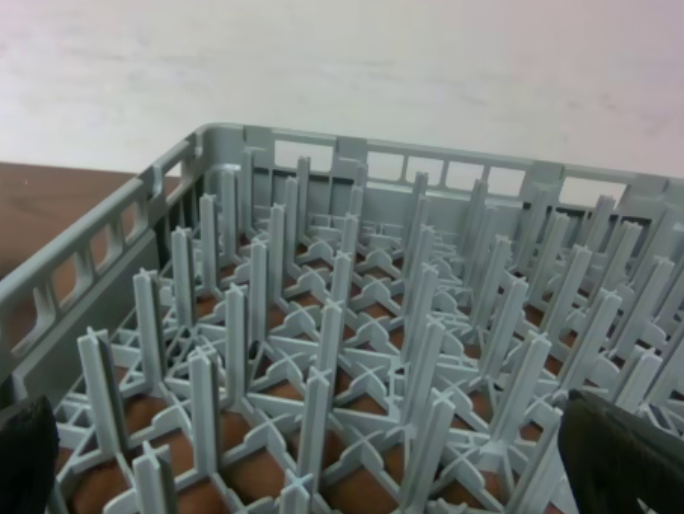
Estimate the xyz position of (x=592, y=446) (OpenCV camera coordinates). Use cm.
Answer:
(4.1, 3.1, 8.3)

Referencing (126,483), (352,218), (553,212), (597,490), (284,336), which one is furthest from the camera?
(553,212)

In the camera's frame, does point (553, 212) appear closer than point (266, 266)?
No

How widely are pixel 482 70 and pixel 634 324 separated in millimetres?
314

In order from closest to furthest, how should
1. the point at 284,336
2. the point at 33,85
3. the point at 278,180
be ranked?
the point at 284,336, the point at 278,180, the point at 33,85

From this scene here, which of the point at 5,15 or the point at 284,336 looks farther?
the point at 5,15

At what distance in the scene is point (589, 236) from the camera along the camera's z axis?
1.538 ft

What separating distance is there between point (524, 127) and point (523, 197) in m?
0.134

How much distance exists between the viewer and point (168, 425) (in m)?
0.273

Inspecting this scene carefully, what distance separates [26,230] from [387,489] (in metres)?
0.414

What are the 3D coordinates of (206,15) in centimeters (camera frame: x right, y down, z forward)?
(-14.6, -25.9, 51.5)

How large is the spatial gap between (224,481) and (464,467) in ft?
0.422

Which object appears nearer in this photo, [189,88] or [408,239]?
[408,239]

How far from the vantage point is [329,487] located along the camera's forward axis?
0.856ft

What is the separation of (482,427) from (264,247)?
0.171 meters

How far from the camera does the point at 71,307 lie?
0.919ft

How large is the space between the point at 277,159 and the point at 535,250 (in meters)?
0.273

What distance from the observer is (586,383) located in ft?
1.119

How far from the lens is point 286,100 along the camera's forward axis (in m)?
0.561

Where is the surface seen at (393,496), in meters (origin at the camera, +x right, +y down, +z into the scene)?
(0.027, 0.126, 0.259)

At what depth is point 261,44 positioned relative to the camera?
531 millimetres

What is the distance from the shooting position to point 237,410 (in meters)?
0.293

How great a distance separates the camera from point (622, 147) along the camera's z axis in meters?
0.591
